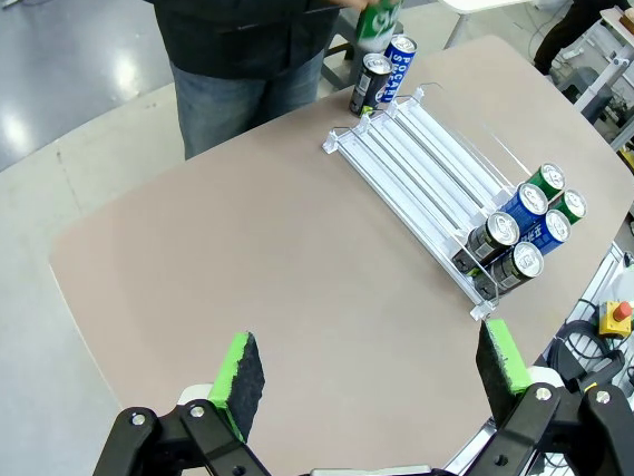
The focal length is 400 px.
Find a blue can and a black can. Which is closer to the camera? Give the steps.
Blue can: pixel (550, 232), depth: about 52.2 cm
Black can: pixel (369, 89), depth: about 66.6 cm
Comparison: 52.2 < 66.6
Answer: blue can
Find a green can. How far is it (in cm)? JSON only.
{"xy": [547, 178], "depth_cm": 56.9}
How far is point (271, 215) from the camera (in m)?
0.594
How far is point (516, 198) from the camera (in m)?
0.551
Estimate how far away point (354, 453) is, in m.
0.468
